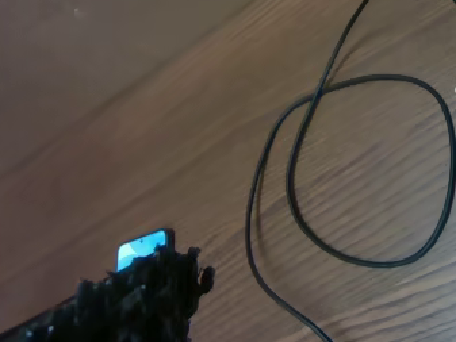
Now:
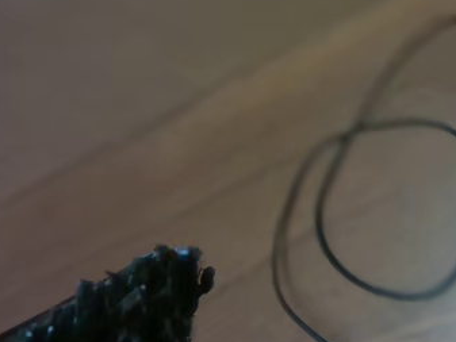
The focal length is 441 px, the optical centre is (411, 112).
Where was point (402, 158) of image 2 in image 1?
[372, 117]
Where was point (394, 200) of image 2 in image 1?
[366, 163]
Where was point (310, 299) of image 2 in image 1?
[287, 271]
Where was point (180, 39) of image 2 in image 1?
[122, 5]
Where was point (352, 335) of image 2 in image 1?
[332, 306]
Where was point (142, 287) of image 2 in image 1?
on the gripper
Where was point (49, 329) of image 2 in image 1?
on the gripper
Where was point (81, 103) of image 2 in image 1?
[28, 83]
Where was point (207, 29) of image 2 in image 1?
out of view
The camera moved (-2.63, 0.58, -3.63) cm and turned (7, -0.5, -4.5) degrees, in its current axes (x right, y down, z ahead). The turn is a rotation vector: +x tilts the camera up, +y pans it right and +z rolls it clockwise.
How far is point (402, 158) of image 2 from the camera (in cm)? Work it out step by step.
In image 1: (372, 117)
Lens distortion: small
With the camera's turn undone = (372, 117) rotated by (-7, 0.5, 4.5) degrees = (373, 168)
Parallax in x = 373 − 402 = -29 px
Pixels from centre = 373 − 411 = -38 px
Depth = (focal length × move right − pixels from centre × move ahead) ÷ parallax = (441 × (-2.63) − (-38) × (-3.63)) ÷ (-29) = (-1159.83 − 137.94) ÷ (-29) = -1297.77 ÷ (-29) = 44.8 cm
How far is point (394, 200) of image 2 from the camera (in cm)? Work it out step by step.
In image 1: (366, 163)
Lens distortion: small
With the camera's turn undone = (366, 163) rotated by (-7, 0.5, 4.5) degrees = (363, 215)
Parallax in x = 363 − 394 = -31 px
Pixels from centre = 363 − 411 = -48 px
Depth = (focal length × move right − pixels from centre × move ahead) ÷ parallax = (441 × (-2.63) − (-48) × (-3.63)) ÷ (-31) = (-1159.83 − 174.24) ÷ (-31) = -1334.07 ÷ (-31) = 43.0 cm
